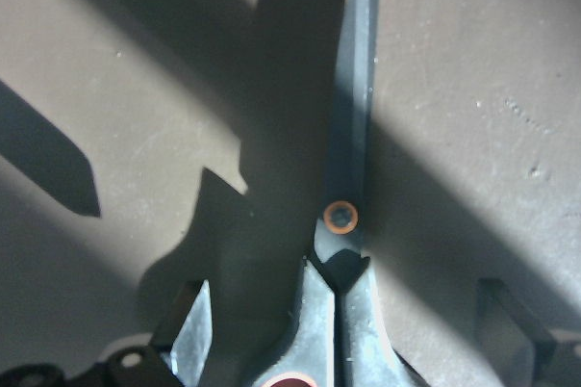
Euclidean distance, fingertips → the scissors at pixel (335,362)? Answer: Looks like 1.0 in.
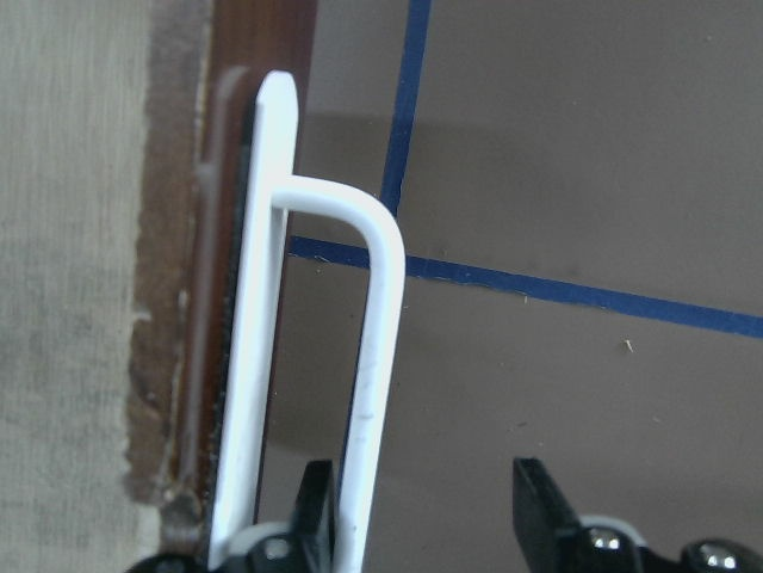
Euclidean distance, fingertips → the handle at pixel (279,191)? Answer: Looks like 3.8 in.
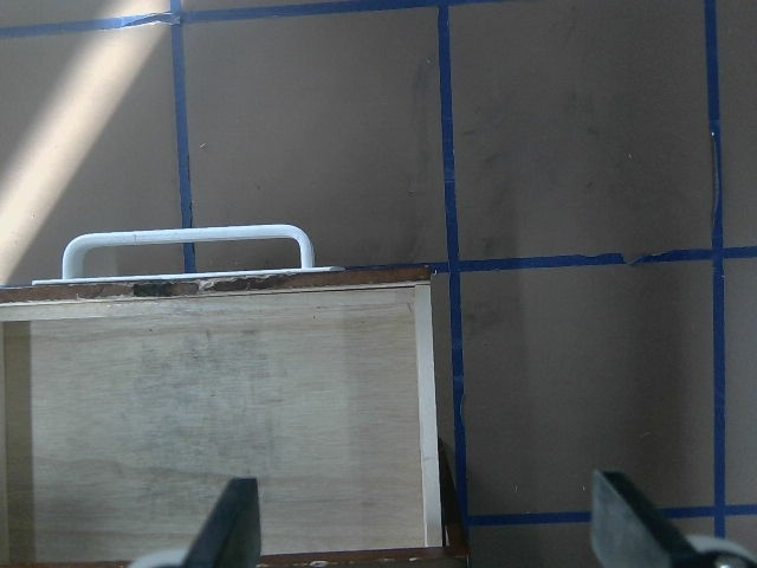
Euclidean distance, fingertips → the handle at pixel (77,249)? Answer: Looks like 11.9 in.
